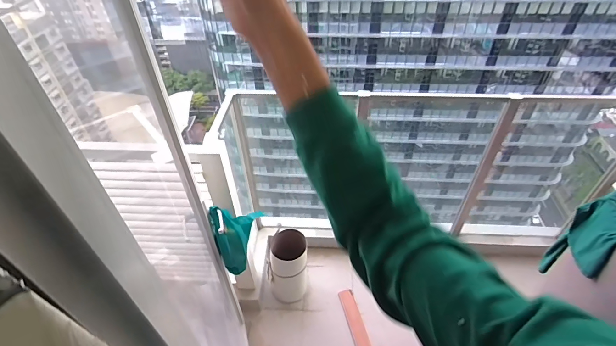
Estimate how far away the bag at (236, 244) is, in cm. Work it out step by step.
Edges: (238, 216), (238, 275)
Actual span ≈ 23.7 cm
Span in the image = 275 − 216 = 59 px
Focal length ≈ 340 px
Distance = focal length × actual span / span in the image = 340 × 23.7 / 59 = 136.6 cm
